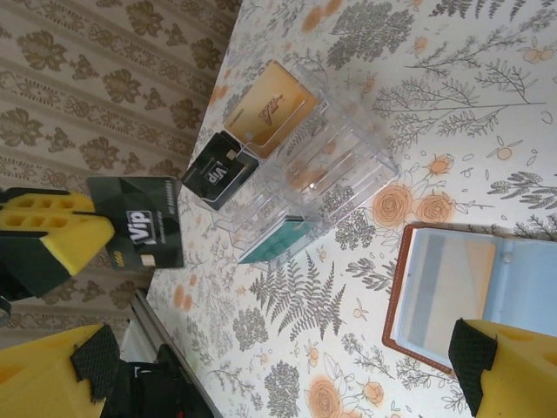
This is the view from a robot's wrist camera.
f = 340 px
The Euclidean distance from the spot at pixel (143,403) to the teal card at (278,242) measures 30.1 cm.
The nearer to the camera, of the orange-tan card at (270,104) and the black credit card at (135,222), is the black credit card.
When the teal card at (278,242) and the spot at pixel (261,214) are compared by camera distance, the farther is the spot at pixel (261,214).
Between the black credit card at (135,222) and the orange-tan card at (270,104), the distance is 17.6 cm.
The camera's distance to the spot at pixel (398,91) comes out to 34.0 cm.
